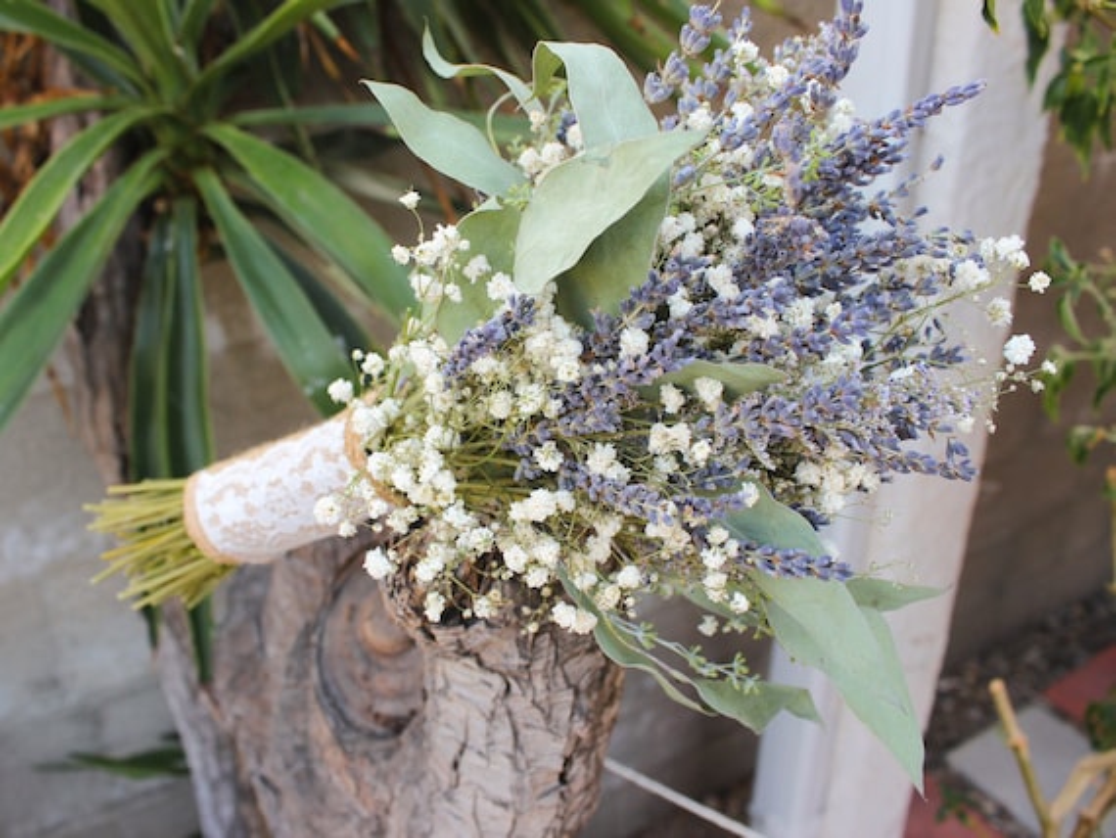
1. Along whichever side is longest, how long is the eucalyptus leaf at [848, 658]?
12.0cm
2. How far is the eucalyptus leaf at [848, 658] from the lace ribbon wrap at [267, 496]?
36.5cm
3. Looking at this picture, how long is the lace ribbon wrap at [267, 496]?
10.7cm
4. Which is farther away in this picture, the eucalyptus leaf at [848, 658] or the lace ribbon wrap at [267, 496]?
The lace ribbon wrap
